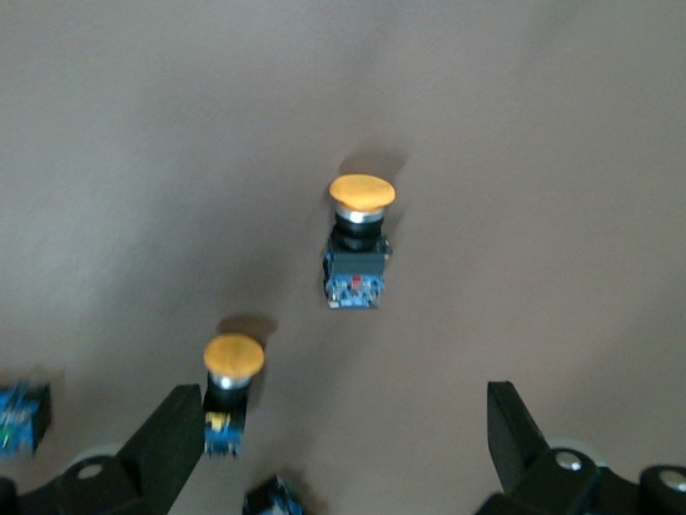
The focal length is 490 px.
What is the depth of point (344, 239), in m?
0.29
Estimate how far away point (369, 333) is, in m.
0.35
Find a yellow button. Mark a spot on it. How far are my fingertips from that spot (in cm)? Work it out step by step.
Where the fingertips would meet: pixel (345, 392), depth ≈ 16.4 cm
Yellow button: pixel (358, 192), depth ≈ 28.1 cm
Forward = object depth - fingertip depth = 28.1 - 16.4 = 11.7 cm
Right of the fingertips ≈ 0.0 cm
Down from the fingertips ≈ -7.4 cm
Straight-line distance = √(forward² + right² + down²) = √(11.7² + 0.0² + (-7.4)²) = 13.8 cm
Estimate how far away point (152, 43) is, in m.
0.25
